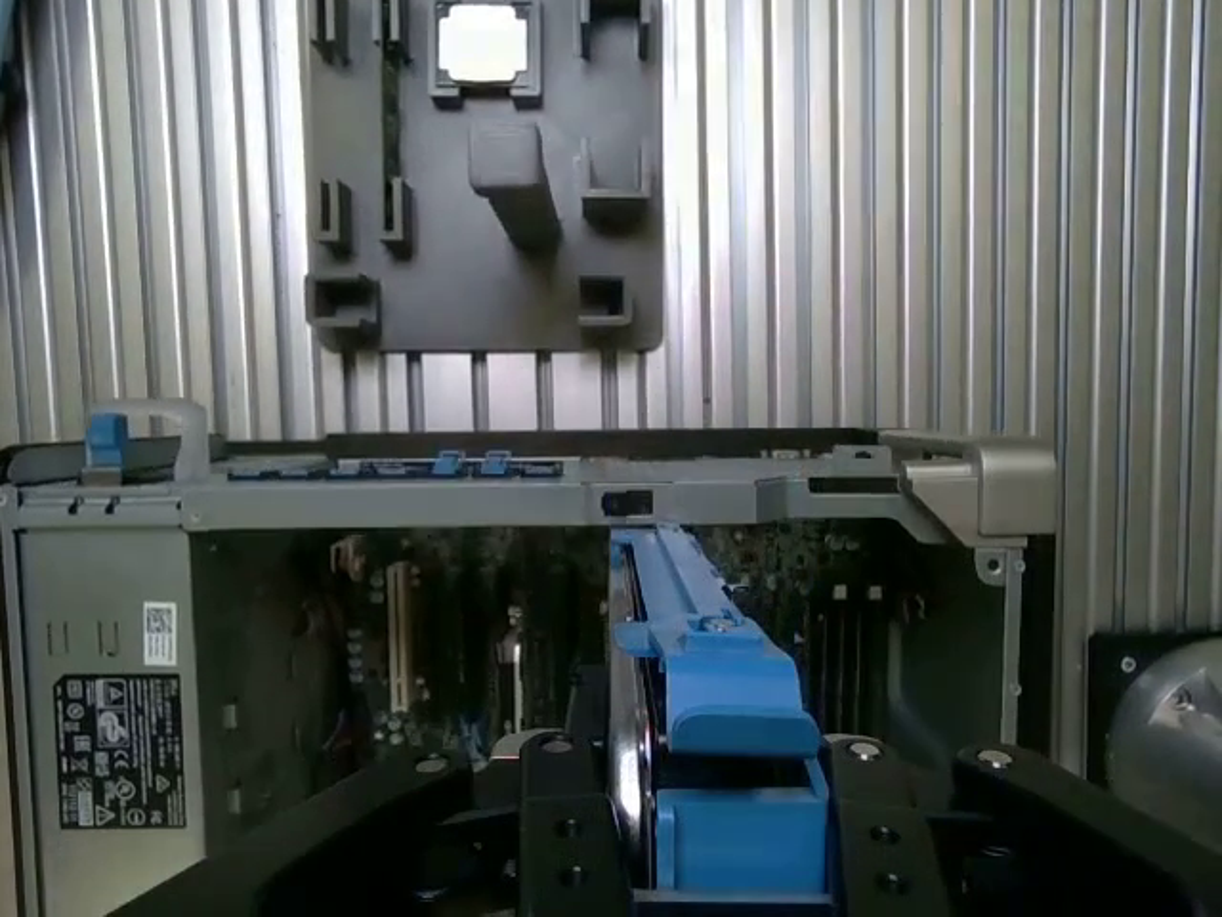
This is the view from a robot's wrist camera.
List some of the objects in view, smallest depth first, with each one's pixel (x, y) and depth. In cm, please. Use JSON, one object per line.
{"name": "round metal part", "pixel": [995, 759], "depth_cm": 9.9}
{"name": "silver cpu chip", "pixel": [476, 42], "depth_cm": 42.1}
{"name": "round metal part", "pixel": [1163, 757], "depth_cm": 44.0}

